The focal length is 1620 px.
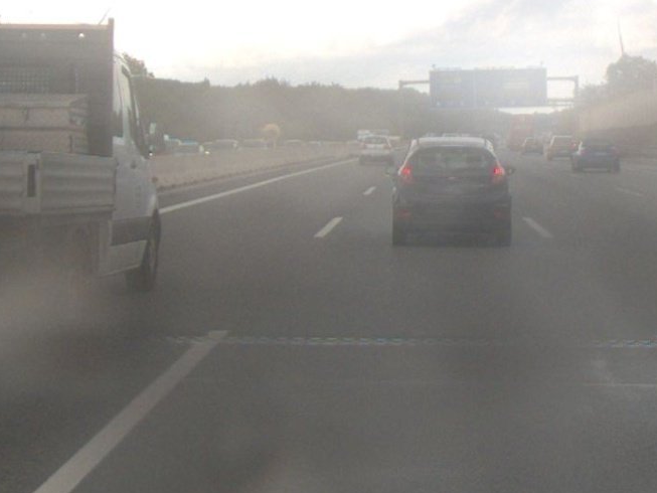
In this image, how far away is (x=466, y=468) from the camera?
7481mm

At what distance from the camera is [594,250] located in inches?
838

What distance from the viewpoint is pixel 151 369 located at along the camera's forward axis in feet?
35.2

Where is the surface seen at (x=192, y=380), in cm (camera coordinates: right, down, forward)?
(-84, 79, 1023)

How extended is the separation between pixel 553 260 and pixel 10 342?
10.2m

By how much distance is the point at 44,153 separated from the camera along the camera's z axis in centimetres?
1196

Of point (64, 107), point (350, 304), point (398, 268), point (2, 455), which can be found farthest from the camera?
point (398, 268)

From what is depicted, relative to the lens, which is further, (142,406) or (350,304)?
(350,304)

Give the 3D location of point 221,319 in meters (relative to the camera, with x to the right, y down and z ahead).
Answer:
(-0.88, 0.57, 13.67)

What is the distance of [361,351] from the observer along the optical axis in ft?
37.8

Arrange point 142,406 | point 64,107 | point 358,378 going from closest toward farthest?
point 142,406 → point 358,378 → point 64,107

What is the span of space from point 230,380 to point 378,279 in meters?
6.90

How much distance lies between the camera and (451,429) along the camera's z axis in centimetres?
852

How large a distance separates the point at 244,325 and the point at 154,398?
383 centimetres

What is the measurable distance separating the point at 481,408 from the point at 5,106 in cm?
416

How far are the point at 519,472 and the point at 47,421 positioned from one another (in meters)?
2.77

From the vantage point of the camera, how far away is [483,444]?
8051mm

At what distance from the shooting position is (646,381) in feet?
33.4

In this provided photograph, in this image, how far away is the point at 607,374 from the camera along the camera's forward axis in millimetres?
10457

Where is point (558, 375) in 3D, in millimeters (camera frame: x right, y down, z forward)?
(1476, 790, 10401)

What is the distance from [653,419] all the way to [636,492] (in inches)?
72.9

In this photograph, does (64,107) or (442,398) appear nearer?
(442,398)

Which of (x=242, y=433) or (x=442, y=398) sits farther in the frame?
(x=442, y=398)
